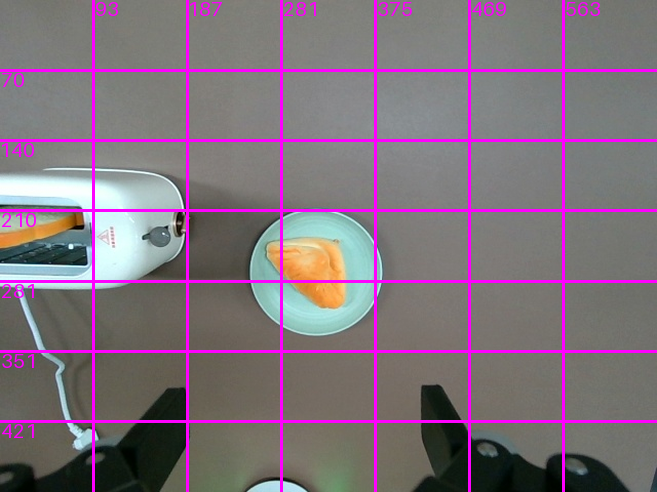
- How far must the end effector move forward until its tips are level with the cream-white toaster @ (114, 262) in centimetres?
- Approximately 28.7 cm
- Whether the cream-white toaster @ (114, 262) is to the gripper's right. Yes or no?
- No
